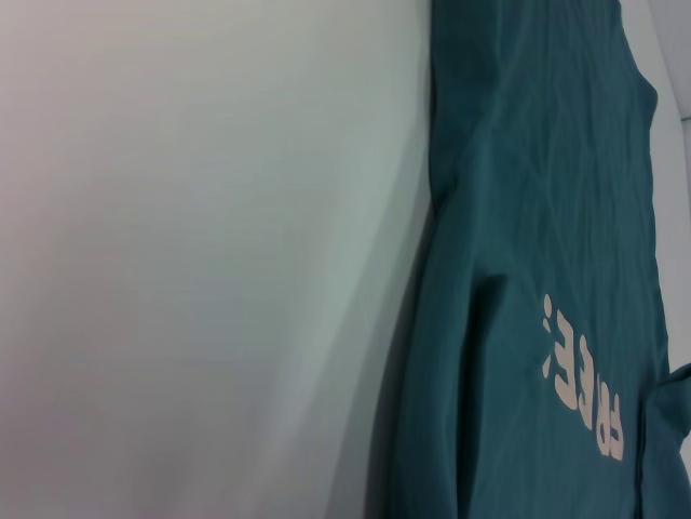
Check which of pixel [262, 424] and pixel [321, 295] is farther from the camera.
Pixel [321, 295]
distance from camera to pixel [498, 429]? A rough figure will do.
268 millimeters
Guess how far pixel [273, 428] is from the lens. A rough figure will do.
169 millimeters
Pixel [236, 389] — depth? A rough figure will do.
160 millimeters
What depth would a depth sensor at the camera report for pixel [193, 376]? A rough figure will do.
149 millimeters
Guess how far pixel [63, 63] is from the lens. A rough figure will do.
132 millimeters
